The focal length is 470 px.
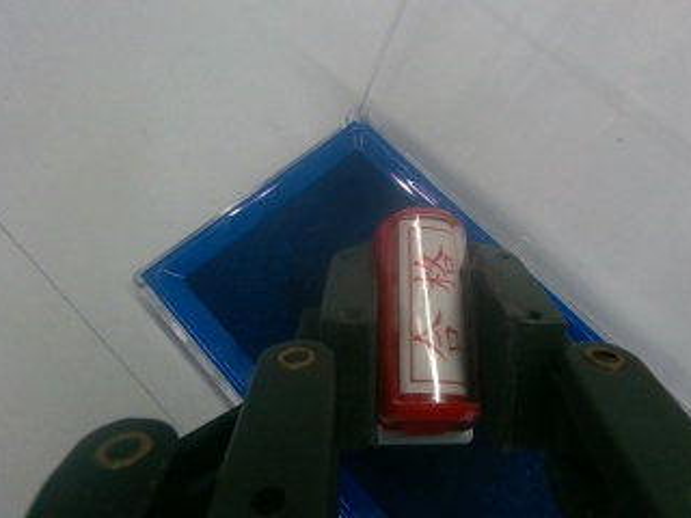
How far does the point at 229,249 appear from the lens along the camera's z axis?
13.7 cm

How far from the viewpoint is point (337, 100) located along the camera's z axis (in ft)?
0.58

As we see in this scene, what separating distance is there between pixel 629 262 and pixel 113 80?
196mm

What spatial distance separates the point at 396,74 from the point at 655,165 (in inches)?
4.16

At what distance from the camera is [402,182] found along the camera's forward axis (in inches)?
5.74

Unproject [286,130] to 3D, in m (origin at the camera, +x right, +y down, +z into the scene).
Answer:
(-0.021, -0.047, 0.172)

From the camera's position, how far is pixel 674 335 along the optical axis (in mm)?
145

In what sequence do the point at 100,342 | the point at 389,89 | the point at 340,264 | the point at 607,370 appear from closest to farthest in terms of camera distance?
the point at 607,370
the point at 340,264
the point at 100,342
the point at 389,89

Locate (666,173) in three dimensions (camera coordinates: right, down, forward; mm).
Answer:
(122, -32, 168)

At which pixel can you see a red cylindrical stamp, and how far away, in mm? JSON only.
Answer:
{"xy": [422, 314], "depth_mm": 85}

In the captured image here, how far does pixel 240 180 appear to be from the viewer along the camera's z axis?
16.3 cm

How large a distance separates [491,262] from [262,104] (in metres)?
0.12

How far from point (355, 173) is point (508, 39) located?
0.340 feet

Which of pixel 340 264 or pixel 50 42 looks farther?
pixel 50 42

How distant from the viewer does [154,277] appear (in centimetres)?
13.2

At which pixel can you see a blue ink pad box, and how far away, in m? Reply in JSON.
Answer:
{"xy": [277, 270], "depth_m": 0.135}

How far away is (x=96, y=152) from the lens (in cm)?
16.6

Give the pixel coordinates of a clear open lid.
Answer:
[592, 162]

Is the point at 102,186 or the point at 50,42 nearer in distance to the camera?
the point at 102,186

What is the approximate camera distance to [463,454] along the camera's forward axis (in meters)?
0.12
